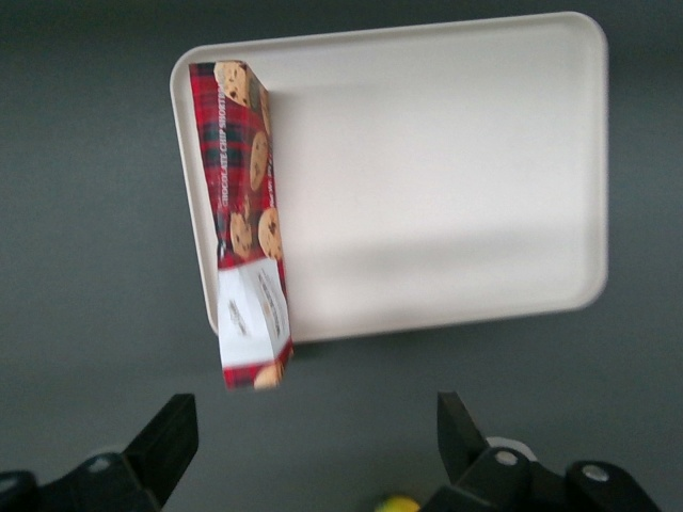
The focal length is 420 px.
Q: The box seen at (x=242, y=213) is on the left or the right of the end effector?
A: left
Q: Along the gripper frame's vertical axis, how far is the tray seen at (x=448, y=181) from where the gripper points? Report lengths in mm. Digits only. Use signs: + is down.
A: -88
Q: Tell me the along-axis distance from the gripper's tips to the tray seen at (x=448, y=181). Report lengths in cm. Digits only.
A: 22.3
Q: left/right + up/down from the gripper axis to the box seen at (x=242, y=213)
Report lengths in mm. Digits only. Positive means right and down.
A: [-56, -64]
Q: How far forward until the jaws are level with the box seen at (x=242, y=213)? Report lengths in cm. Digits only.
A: 12.7
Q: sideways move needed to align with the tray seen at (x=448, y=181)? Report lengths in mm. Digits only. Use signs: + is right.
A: 106
